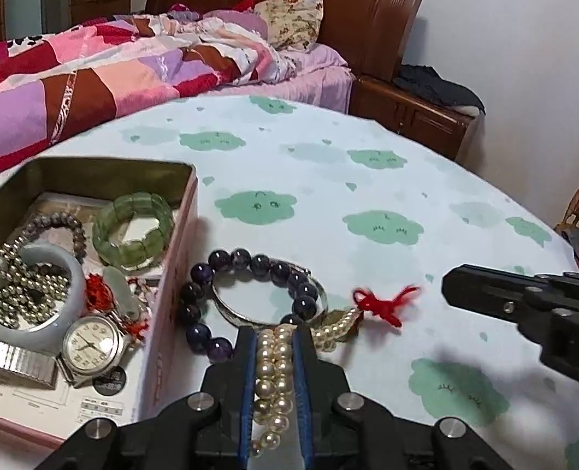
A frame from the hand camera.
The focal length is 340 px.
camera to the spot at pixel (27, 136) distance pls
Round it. ~53 cm
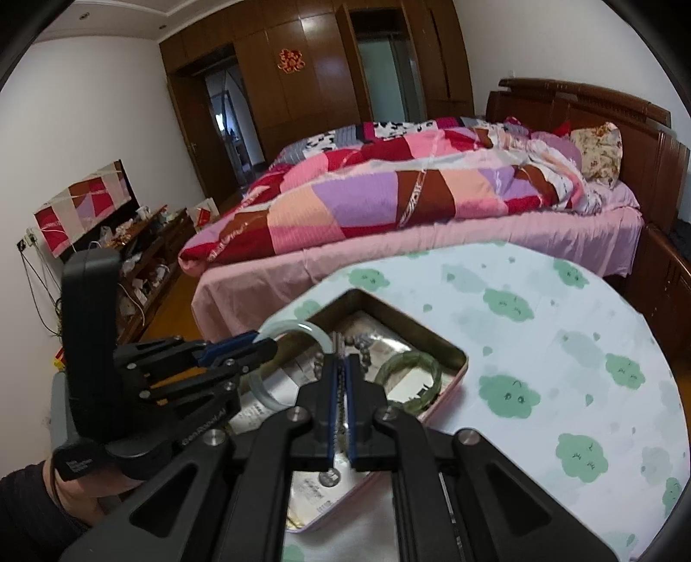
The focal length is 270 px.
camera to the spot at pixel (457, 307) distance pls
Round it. ~29 cm
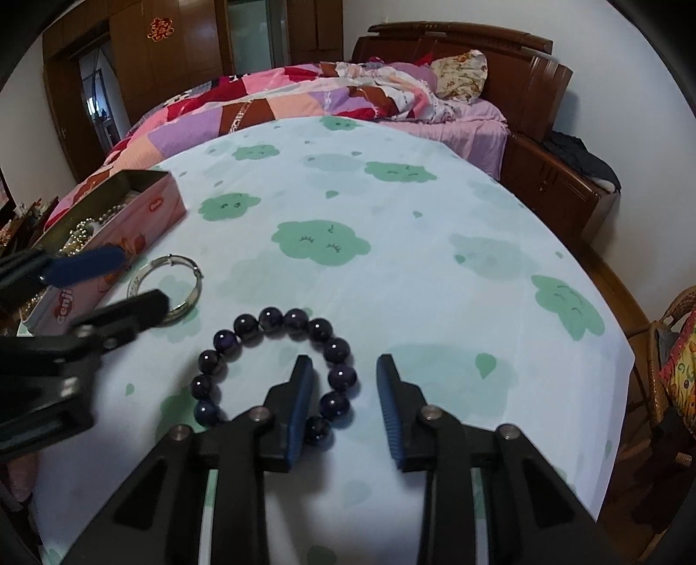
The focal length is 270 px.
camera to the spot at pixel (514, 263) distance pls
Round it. ~15 cm
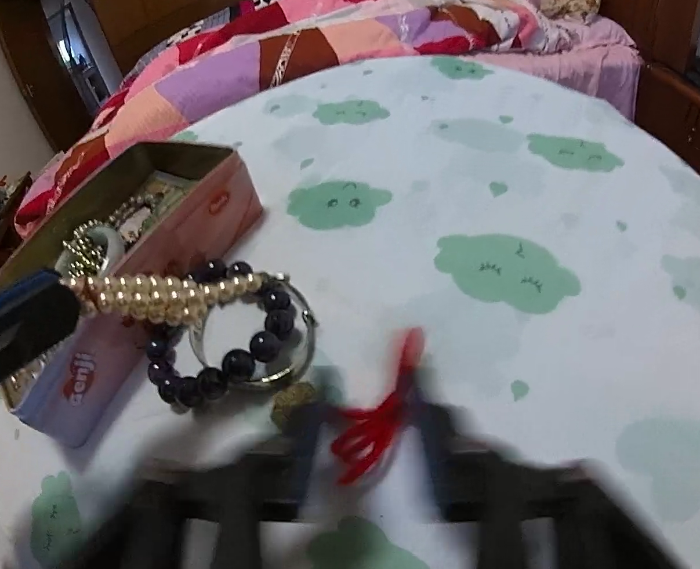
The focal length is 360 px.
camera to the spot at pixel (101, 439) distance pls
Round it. ~14 cm
